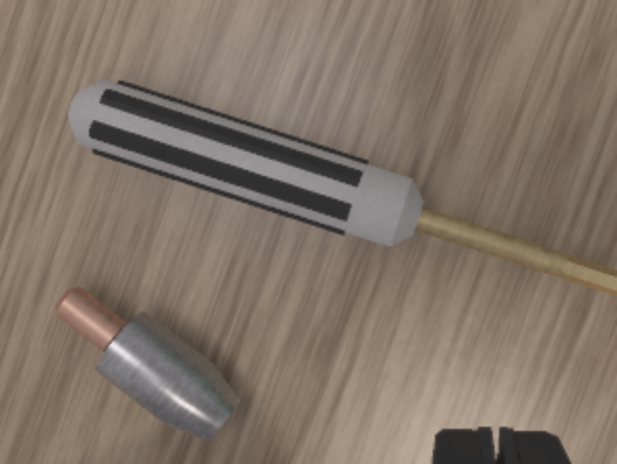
Q1. How distant is the screwdriver @ (290, 177) from the spot at pixel (123, 245)?
A1. approx 3.3 centimetres

Q2. Need depth of the spot at pixel (593, 193) from the camera.
A2. The camera is 13.4 centimetres from the spot at pixel (593, 193).

Q3. is the camera less than 6 centimetres away from the plug @ (152, 365)
A3. No.

Q4. Is it more than 30 centimetres from the camera to the screwdriver @ (290, 177)?
A4. No.

Q5. what is distance between the plug @ (152, 365) and the spot at pixel (119, 218)
A5. Approximately 2.5 centimetres.

Q6. I want to know how far the spot at pixel (123, 245) is from the camera.
A6. 14.5 centimetres or so.

Q7. Has the spot at pixel (119, 218) got more than 22 centimetres of space between it and the camera?
A7. No.

Q8. What's the range from the camera to the spot at pixel (63, 25)?
A8. I'd estimate 14.3 centimetres.

